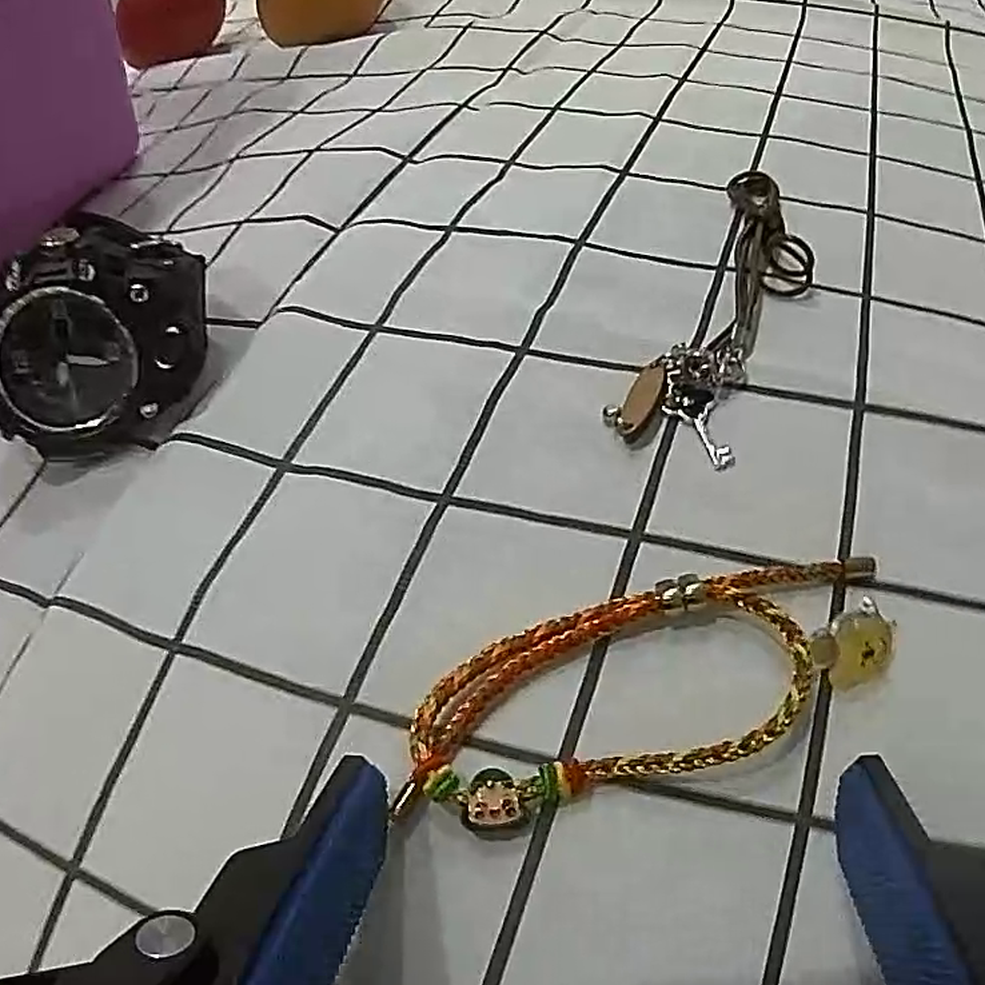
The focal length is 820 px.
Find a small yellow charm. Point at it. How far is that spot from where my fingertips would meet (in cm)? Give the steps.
Where the fingertips would meet: pixel (617, 808), depth: about 12.9 cm
Small yellow charm: pixel (856, 645), depth: about 13.3 cm
Forward = object depth - fingertip depth = 13.3 - 12.9 = 0.4 cm
Right of the fingertips: about 4.0 cm
Down from the fingertips: about -2.6 cm
Distance = sqrt(forward^2 + right^2 + down^2) = sqrt(0.4^2 + 4.0^2 + (-2.6)^2) = 4.8 cm
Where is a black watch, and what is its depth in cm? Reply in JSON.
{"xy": [84, 338], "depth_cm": 15.1}
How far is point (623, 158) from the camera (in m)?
0.244
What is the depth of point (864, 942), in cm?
11.0
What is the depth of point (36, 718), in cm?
13.2
